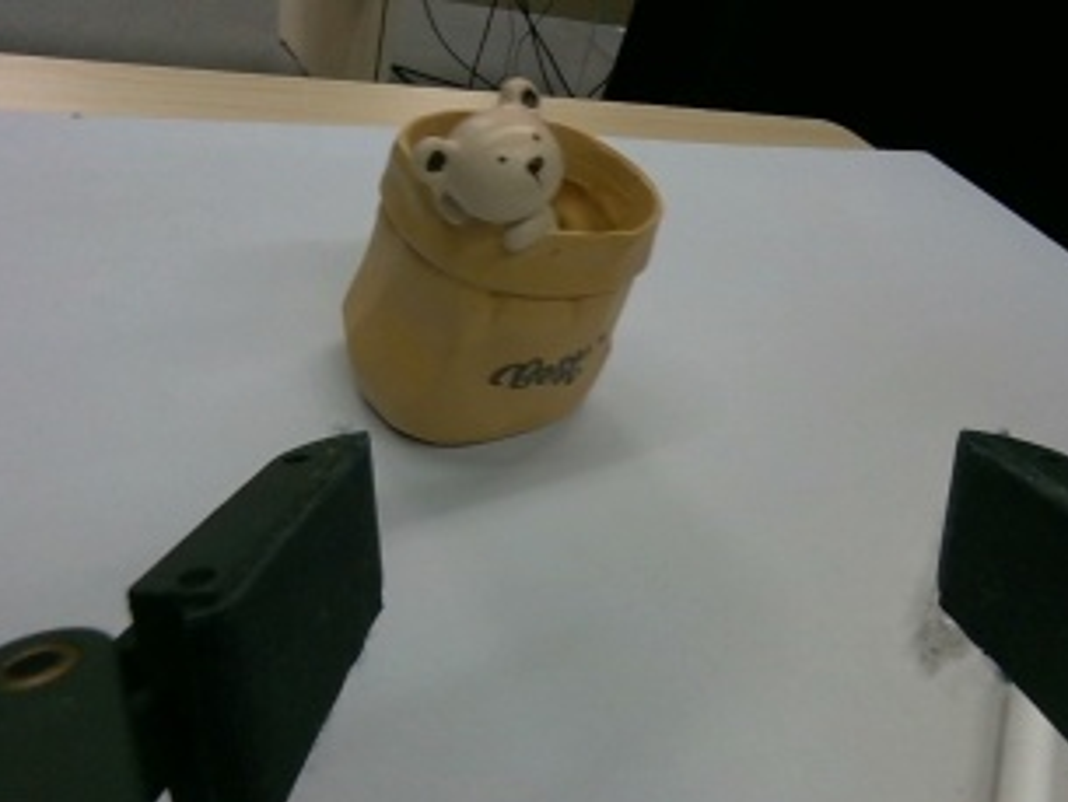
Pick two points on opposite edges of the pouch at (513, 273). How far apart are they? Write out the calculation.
Physical size: about 7.2 cm
Opposite edges: (376, 228), (621, 310)
Apparent size = sqrt((621 - 376)^2 + (310 - 228)^2) = 258 px
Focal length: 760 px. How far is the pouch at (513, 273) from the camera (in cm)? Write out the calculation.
Depth = focal length * physical size / apparent size = 760 * 7.2 / 258 = 21.2 cm
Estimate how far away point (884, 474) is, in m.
0.294
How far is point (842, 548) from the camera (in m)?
0.257
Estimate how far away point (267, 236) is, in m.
0.284
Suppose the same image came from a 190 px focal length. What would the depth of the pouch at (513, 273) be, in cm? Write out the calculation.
Depth = focal length * physical size / apparent size = 190 * 7.2 / 258 = 5.3 cm
